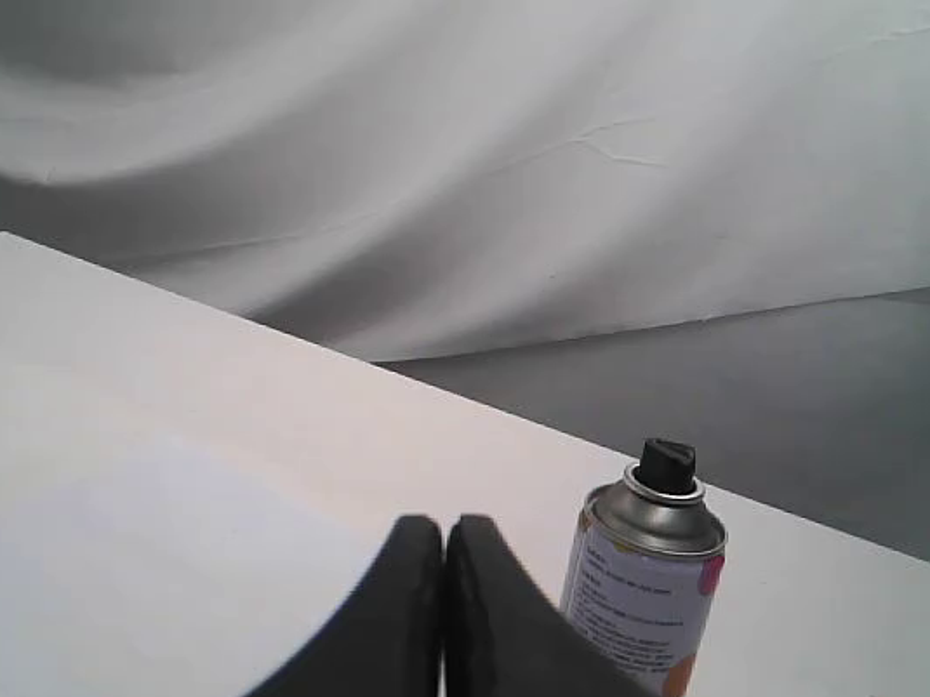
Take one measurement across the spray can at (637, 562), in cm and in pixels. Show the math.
Actual span ≈ 5.9 cm
Opposite edges: (574, 543), (717, 587)
Apparent span = √((717 - 574)² + (587 - 543)²) = 150 px
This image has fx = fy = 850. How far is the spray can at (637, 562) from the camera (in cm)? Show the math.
Depth = focal length × actual span / apparent span = 850 × 5.9 / 150 = 33.4 cm
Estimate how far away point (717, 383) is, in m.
1.016
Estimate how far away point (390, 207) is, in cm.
113.7
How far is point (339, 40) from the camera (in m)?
1.092
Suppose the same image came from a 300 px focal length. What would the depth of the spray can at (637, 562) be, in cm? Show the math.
Depth = focal length × actual span / apparent span = 300 × 5.9 / 150 = 11.8 cm
